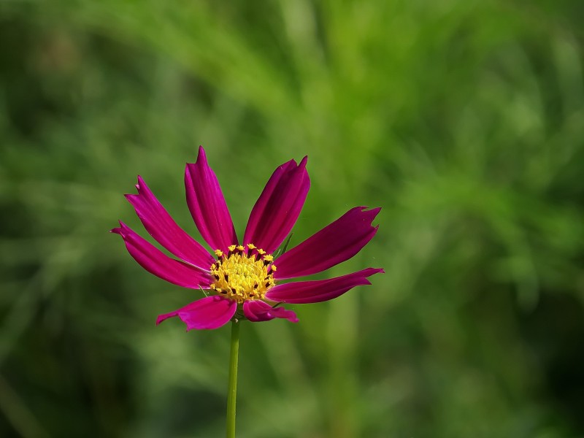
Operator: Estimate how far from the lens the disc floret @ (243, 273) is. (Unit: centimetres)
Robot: Approximately 32.2 centimeters.
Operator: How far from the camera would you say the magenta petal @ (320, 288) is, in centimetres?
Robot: Approximately 27.6 centimeters.
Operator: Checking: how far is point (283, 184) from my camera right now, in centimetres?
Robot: Approximately 30.1 centimeters.
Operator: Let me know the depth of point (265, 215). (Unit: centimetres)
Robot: Approximately 30.7 centimeters.
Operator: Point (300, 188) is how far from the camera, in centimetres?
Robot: Approximately 29.6 centimeters.
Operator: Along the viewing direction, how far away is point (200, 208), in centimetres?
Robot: Approximately 30.5 centimeters.
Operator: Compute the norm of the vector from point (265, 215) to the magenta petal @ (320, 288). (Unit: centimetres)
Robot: Approximately 3.8 centimeters.
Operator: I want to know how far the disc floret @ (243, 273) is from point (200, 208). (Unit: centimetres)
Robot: Approximately 2.6 centimeters.
